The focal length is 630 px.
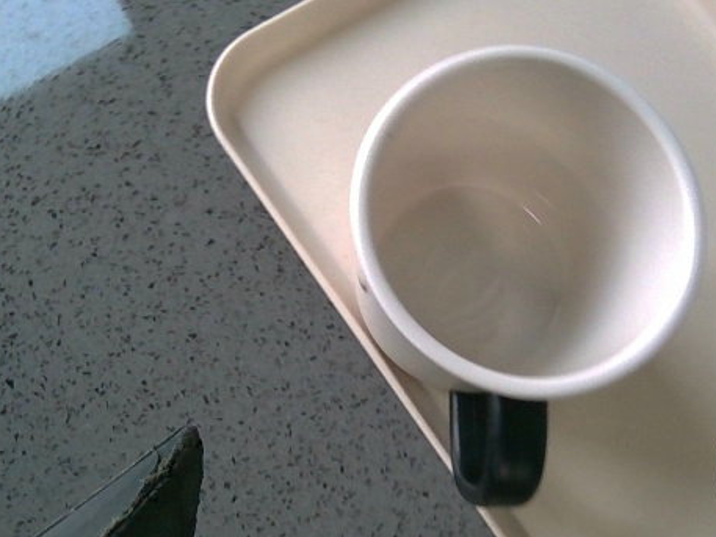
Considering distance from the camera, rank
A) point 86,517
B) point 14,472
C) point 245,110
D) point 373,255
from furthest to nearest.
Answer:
point 245,110 > point 14,472 > point 373,255 > point 86,517

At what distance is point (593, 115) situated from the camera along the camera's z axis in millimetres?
183

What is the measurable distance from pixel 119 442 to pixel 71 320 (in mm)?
49

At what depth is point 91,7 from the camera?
0.273 meters

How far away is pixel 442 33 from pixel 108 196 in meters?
0.155

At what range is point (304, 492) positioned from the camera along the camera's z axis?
22.7 cm

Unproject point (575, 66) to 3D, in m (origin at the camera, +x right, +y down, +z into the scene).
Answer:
(0.062, -0.057, 0.175)

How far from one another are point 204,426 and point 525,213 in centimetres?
15.1

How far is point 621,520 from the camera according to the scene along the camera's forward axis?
226 millimetres

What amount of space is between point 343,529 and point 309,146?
0.492ft

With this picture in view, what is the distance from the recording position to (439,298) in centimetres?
24.4

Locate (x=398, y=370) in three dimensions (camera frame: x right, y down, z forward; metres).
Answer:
(0.016, 0.039, 0.234)

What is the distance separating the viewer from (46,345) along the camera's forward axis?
23.6 centimetres

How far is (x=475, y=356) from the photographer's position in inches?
9.39

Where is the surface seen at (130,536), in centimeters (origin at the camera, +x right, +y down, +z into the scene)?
(-2.8, 3.3, 7.7)

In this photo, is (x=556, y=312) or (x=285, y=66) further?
(x=285, y=66)

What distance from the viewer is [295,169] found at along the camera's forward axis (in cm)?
25.6

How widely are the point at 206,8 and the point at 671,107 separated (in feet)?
0.682

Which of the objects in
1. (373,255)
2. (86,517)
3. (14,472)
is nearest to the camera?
(86,517)

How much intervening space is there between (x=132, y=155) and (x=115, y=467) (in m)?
0.120

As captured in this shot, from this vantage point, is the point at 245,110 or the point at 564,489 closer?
the point at 564,489

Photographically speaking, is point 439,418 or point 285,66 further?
point 285,66

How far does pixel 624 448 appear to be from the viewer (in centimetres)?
23.3
